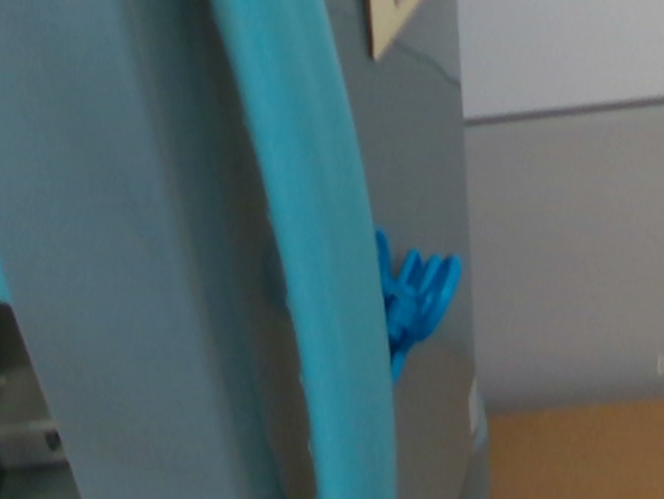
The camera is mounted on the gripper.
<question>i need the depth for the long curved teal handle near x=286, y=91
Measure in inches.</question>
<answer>Close to 7.3 inches.</answer>
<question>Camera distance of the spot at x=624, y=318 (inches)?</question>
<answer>Somewhere near 25.1 inches.</answer>
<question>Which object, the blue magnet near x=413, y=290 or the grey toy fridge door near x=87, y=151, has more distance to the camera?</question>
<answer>I'd go with the blue magnet.</answer>
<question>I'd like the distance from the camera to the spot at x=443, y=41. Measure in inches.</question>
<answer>12.9 inches, roughly.</answer>
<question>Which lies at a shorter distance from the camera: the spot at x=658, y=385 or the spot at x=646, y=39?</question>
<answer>The spot at x=646, y=39.</answer>
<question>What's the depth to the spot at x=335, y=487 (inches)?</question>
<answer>Looks like 9.1 inches.</answer>
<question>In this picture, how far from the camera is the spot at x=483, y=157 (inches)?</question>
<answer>Close to 23.0 inches.</answer>
